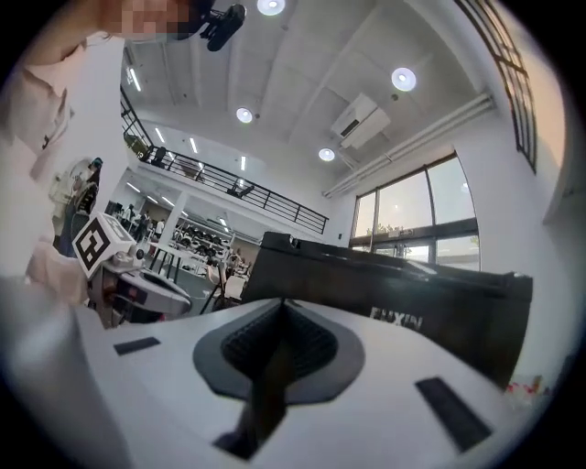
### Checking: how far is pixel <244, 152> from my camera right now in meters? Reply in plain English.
The picture puts pixel <244, 152> at a depth of 4.86 m.

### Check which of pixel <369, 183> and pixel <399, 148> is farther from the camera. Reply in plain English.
Comparing pixel <369, 183> with pixel <399, 148>, the object at greater depth is pixel <369, 183>.

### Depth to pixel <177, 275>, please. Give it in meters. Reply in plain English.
Relative to the camera, pixel <177, 275> sits at a depth of 2.28 m.

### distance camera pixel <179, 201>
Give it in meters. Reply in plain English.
In camera coordinates, pixel <179, 201> has a depth of 3.61 m.

